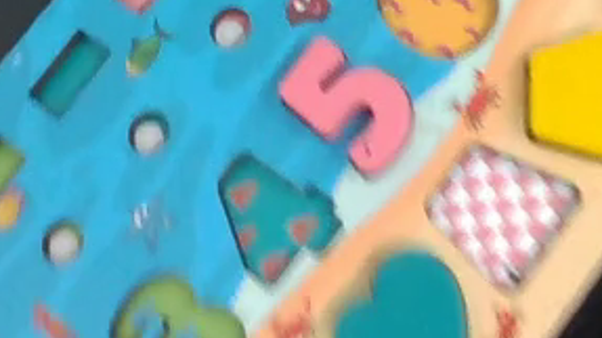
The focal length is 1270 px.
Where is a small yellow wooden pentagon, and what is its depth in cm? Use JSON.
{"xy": [592, 89], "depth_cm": 34.0}
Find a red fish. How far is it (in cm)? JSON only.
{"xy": [307, 5], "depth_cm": 36.7}
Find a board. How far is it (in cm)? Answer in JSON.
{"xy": [248, 242], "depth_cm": 34.6}
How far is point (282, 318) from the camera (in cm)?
33.7
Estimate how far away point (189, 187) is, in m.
0.355
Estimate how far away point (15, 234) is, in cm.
36.0
